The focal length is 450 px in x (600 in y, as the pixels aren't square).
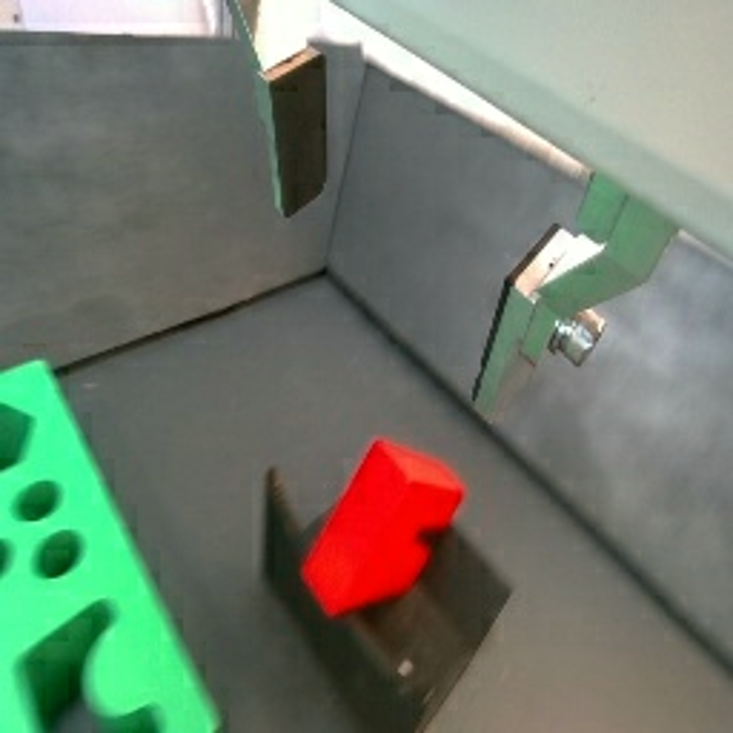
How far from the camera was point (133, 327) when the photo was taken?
0.397 meters

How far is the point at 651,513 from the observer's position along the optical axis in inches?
13.64

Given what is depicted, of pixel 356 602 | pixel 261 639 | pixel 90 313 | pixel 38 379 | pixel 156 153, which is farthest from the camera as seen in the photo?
pixel 156 153

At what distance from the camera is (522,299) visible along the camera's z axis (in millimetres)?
102

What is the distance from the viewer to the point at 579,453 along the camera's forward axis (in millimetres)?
376

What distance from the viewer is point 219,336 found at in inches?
17.10

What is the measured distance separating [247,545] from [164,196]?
0.864ft

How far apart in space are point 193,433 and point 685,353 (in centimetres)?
40.2

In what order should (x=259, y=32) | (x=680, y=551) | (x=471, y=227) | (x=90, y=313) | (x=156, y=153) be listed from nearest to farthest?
(x=259, y=32) < (x=680, y=551) < (x=90, y=313) < (x=156, y=153) < (x=471, y=227)

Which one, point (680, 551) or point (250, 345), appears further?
point (250, 345)

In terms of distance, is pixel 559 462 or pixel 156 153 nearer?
pixel 559 462

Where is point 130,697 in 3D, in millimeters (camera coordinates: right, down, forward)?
(-100, 108, 195)

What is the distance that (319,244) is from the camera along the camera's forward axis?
52.4 cm

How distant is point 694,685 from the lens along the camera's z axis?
30.1 centimetres

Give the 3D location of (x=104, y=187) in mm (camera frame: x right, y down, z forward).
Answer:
(-222, -119, 389)

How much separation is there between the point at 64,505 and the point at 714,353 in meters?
0.465

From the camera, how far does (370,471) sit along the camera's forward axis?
21.5cm

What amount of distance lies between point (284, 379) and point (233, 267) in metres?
0.112

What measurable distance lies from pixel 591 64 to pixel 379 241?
1.478ft

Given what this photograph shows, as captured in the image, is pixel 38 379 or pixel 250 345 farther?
pixel 250 345

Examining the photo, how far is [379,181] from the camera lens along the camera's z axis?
0.527 metres

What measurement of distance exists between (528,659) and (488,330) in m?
0.222

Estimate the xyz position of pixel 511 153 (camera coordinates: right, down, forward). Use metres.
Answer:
(0.161, -0.170, 0.469)
